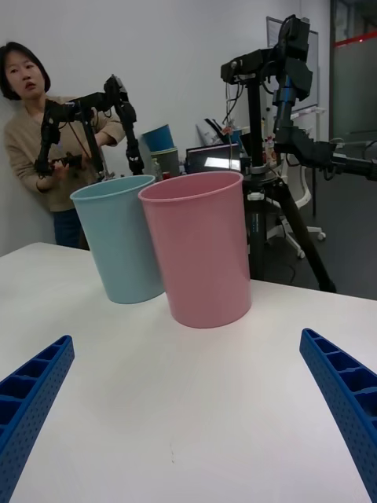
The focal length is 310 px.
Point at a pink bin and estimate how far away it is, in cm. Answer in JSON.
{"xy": [199, 236], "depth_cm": 42.8}
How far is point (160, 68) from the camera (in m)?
2.271
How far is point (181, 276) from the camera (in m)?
0.466
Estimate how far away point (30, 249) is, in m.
1.034
